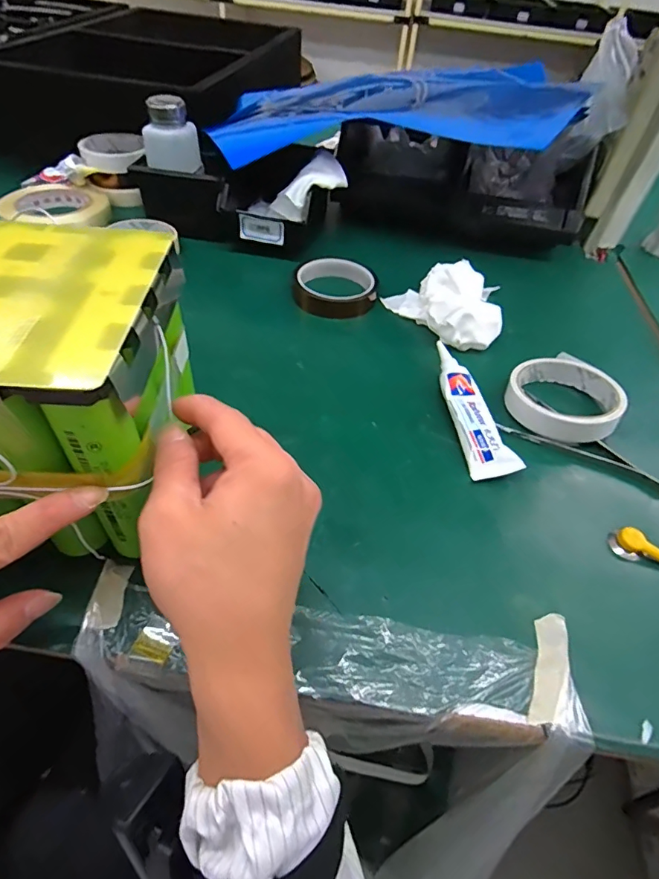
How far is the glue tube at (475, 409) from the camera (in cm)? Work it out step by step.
Edges: (437, 342), (516, 473)
Physical span ≈ 12.7 cm
Span in pixels = √((516 − 437)² + (473 − 342)²) = 153 px
Focal length ≈ 460 px
Distance from the camera = focal length × physical span ÷ span in pixels = 460 × 12.7 ÷ 153 = 38.2 cm
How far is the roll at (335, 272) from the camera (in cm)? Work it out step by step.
Edges: (292, 288), (377, 288)
Physical span ≈ 9.3 cm
Span in pixels = 377 − 292 = 85 px
Distance from the camera = focal length × physical span ÷ span in pixels = 460 × 9.3 ÷ 85 = 50.3 cm
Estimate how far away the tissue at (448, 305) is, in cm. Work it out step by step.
Edges: (392, 296), (483, 350)
Physical span ≈ 10.9 cm
Span in pixels = √((483 − 392)² + (350 − 296)²) = 106 px
Distance from the camera = focal length × physical span ÷ span in pixels = 460 × 10.9 ÷ 106 = 47.3 cm
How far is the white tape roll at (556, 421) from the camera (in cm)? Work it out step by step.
Edges: (504, 398), (628, 399)
Physical span ≈ 10.6 cm
Span in pixels = √((628 − 504)² + (399 − 398)²) = 124 px
Distance from the camera = focal length × physical span ÷ span in pixels = 460 × 10.6 ÷ 124 = 39.3 cm
